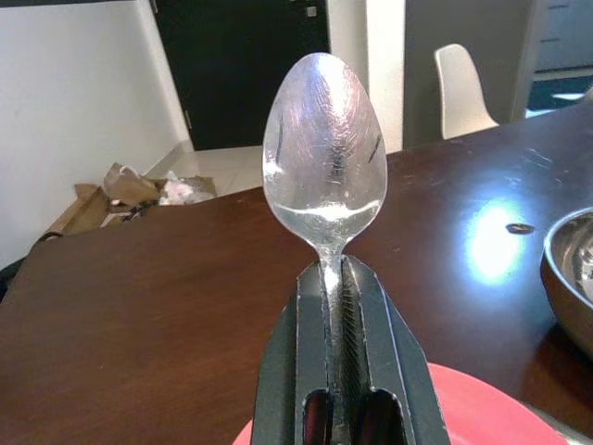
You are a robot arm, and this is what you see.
the spoon bowl at column 324, row 149 depth value - 0.12 metres.
camera depth of the surface at column 345, row 97 - 0.12 metres.
the surface at column 199, row 421 depth estimate - 0.24 metres.
camera range to the surface at column 154, row 315 - 0.34 metres.
